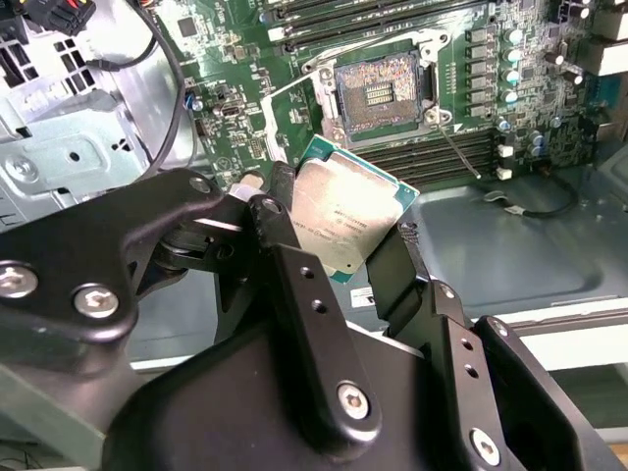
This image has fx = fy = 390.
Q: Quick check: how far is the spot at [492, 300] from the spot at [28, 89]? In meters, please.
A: The real-world distance between the spot at [492, 300] and the spot at [28, 89] is approximately 0.301 metres.
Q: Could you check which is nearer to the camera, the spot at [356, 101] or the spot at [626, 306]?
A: Between the spot at [356, 101] and the spot at [626, 306], the one more in the foreground is the spot at [626, 306].
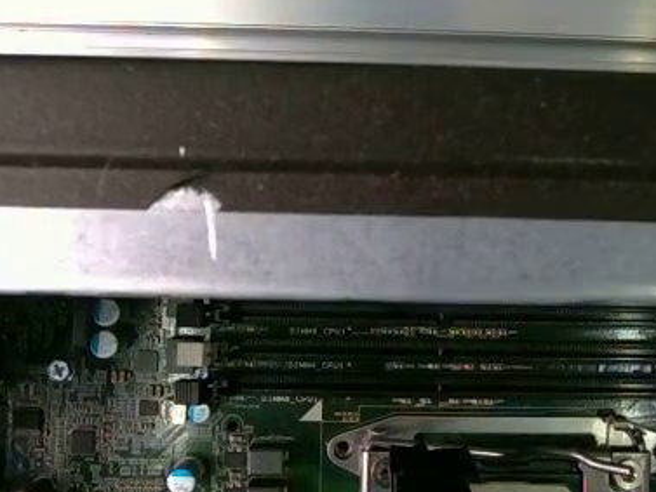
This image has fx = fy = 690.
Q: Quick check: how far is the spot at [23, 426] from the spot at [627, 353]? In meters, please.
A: The real-world distance between the spot at [23, 426] and the spot at [627, 353] is approximately 0.176 metres.
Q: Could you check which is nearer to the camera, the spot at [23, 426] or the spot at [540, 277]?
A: Between the spot at [23, 426] and the spot at [540, 277], the one more in the foreground is the spot at [540, 277].
